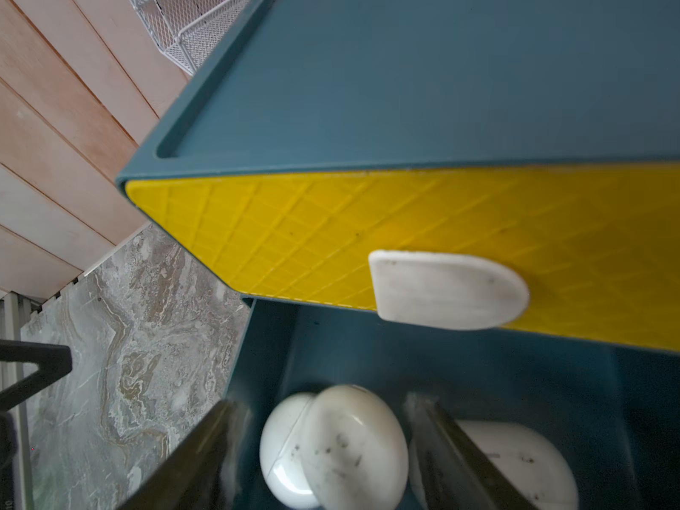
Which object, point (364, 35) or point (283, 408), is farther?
point (283, 408)

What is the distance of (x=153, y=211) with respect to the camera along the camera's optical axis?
0.084m

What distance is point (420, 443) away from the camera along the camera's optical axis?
0.094 metres

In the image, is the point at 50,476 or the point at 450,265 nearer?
the point at 450,265

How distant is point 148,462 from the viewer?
25.3cm

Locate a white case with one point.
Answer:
(352,445)

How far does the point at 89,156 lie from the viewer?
386 millimetres

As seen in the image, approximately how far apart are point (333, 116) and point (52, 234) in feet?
1.726

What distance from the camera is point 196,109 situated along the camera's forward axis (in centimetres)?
9.4

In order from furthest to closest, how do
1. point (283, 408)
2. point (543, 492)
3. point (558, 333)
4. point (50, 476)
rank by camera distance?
point (50, 476)
point (283, 408)
point (543, 492)
point (558, 333)

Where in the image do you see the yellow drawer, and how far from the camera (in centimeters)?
(334, 230), 7.6 centimeters

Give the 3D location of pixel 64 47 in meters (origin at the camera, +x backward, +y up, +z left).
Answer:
(-0.323, 0.232, 0.330)

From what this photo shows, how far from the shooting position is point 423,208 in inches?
2.52

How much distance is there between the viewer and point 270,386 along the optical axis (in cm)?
18.2

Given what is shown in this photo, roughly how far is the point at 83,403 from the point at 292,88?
385mm

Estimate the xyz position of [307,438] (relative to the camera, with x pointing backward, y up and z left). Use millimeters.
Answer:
(-146, -87, 17)

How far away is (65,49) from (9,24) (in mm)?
46

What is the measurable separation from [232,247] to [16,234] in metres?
0.493

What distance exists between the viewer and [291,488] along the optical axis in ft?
0.490
